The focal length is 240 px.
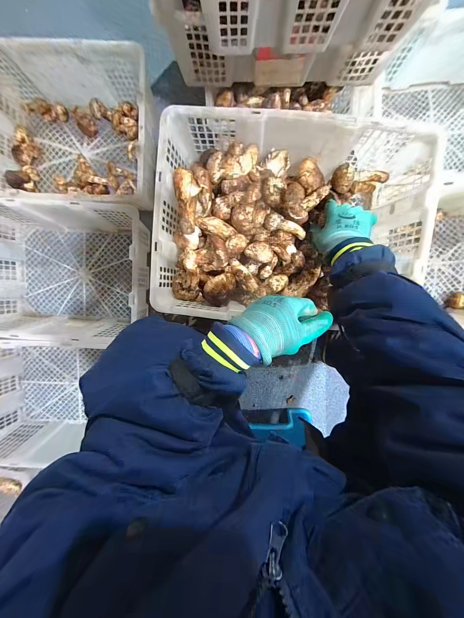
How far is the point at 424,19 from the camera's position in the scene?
39.5 centimetres

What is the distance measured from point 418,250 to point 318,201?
0.20 meters

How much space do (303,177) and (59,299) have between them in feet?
2.55

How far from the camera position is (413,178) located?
0.44 metres

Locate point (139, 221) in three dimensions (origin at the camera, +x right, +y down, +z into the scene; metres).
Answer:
(-0.230, -0.217, 0.591)

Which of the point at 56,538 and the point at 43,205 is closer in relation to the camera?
the point at 56,538

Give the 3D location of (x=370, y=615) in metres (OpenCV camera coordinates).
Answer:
(0.078, 0.172, 0.134)

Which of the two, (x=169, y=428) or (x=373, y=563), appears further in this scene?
(x=169, y=428)

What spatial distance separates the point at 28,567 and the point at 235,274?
1.377ft

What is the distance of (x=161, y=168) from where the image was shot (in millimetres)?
409

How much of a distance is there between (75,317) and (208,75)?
736mm

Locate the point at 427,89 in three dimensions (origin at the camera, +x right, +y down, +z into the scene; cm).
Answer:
(54.4, -61.2, 66.4)

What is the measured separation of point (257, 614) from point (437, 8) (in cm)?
74.9

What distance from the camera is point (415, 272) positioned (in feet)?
1.36

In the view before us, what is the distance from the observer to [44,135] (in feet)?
2.30

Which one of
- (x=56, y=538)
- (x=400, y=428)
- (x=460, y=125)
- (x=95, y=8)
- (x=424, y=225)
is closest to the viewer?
(x=56, y=538)

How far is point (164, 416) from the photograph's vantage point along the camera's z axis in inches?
9.67

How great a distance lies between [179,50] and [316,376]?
0.86m

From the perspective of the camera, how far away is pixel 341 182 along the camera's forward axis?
486 millimetres

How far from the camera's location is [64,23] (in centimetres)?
75.0

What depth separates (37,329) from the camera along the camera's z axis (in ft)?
2.17

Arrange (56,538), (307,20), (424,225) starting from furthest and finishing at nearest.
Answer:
(424,225) > (307,20) > (56,538)

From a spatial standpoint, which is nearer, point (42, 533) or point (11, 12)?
point (42, 533)
